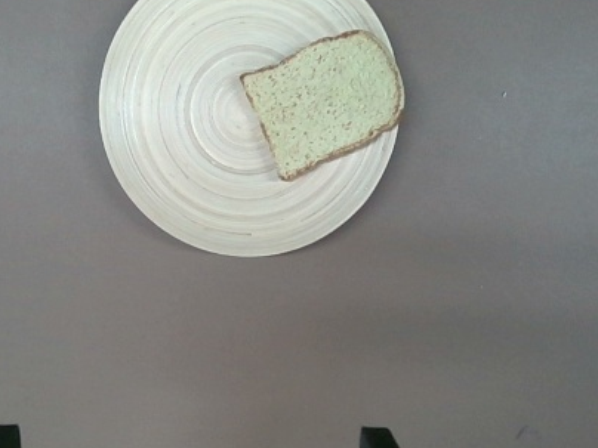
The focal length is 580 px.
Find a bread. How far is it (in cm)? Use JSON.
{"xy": [326, 101], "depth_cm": 56.6}
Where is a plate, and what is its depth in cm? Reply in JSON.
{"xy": [227, 15], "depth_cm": 58.1}
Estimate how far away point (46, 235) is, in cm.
64.1
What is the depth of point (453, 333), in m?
0.63
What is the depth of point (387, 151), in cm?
57.1
